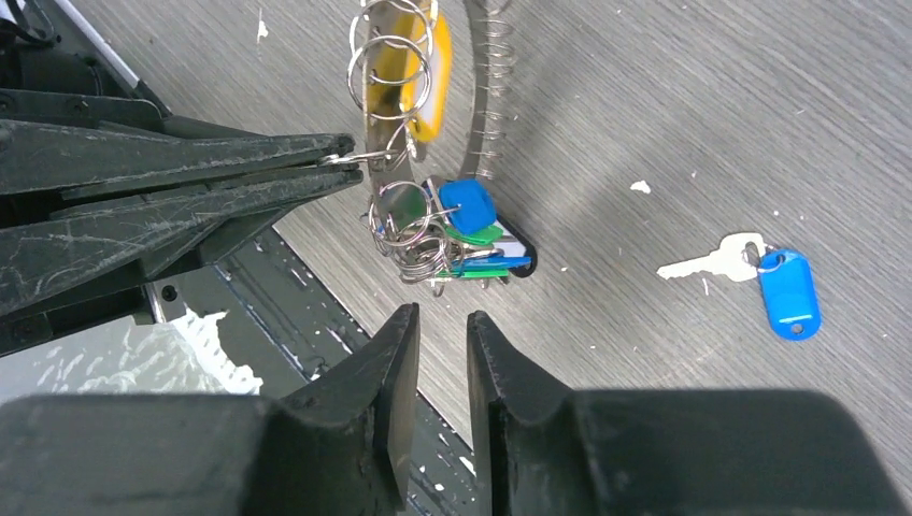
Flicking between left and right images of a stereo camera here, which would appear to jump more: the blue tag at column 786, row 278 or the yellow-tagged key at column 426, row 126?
The yellow-tagged key.
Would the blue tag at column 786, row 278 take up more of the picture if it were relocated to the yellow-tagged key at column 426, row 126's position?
Yes.
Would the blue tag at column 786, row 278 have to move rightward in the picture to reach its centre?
No.
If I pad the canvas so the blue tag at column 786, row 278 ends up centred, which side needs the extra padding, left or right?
Right.
